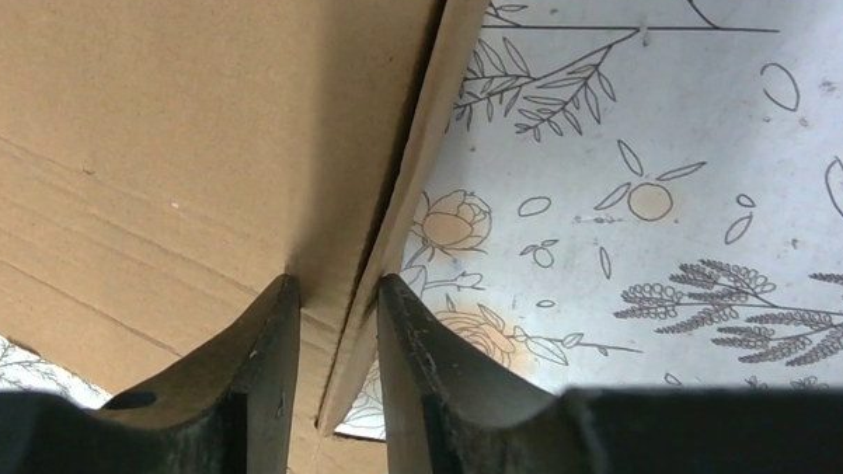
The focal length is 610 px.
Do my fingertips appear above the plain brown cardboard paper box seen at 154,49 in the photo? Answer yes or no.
No

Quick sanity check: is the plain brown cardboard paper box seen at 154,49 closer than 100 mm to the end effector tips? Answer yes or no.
Yes

